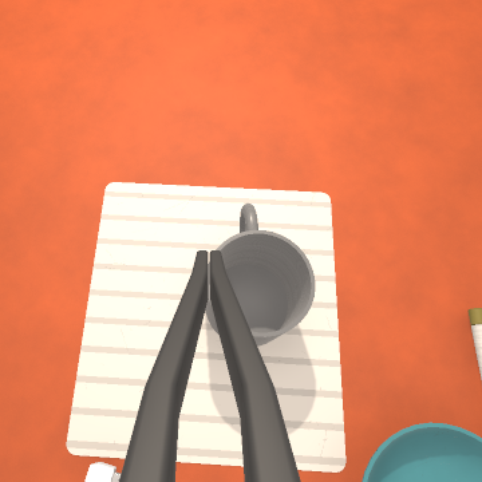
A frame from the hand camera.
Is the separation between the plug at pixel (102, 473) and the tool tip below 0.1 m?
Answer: No.
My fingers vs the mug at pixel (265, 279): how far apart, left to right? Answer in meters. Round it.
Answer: 0.05 m to the right.
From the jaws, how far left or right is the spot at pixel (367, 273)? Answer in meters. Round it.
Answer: 0.15 m to the right.
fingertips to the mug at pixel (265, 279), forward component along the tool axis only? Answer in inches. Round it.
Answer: 5 in.
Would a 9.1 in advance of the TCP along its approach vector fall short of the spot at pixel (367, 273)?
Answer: No.
